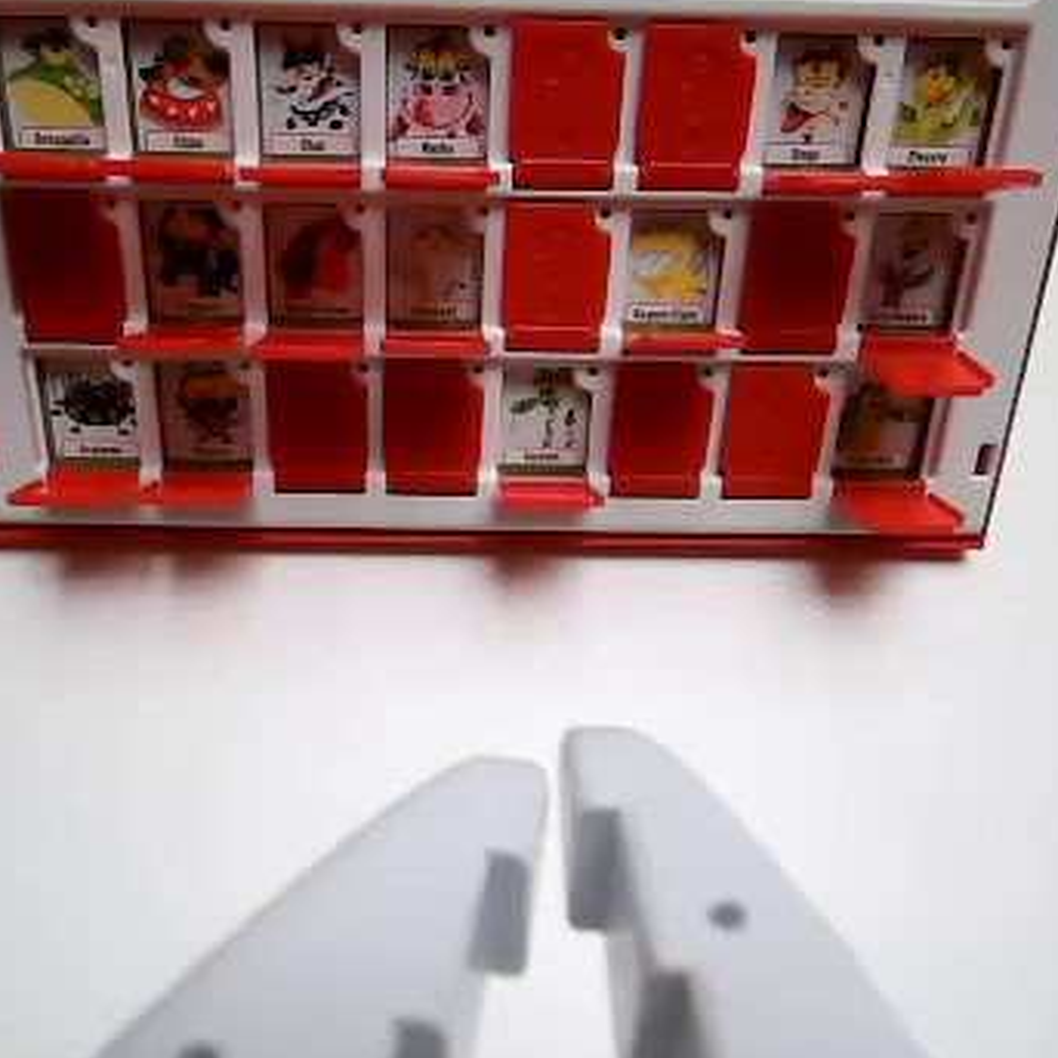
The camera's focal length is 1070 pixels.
width of the seventh card at <818, 100> in scene	2.3cm
the eighth at <945, 100> width estimate	2.4cm
viewer distance to the eighth at <945, 100>	26.4cm
